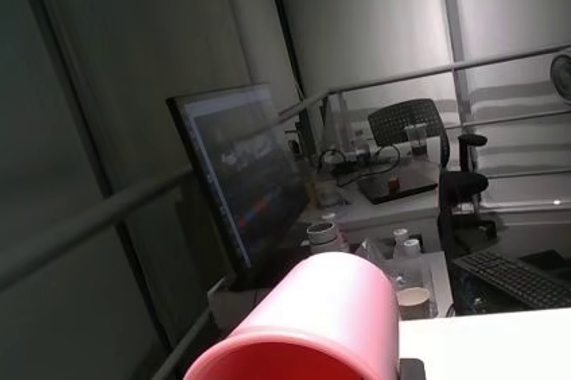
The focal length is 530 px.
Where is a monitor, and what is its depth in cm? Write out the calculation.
Pixel: (232, 135)
Edge pixels: (216, 91), (275, 249)
Size in pixels = √((275 − 216)² + (249 − 91)²) = 169 px
Real size ≈ 36.7 cm
Depth = focal length × real size ÷ size in pixels = 530 × 36.7 ÷ 169 = 115.1 cm
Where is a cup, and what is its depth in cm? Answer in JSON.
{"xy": [412, 299], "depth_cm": 108.4}
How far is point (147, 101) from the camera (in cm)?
154.5
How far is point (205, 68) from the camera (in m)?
1.986
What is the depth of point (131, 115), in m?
1.445
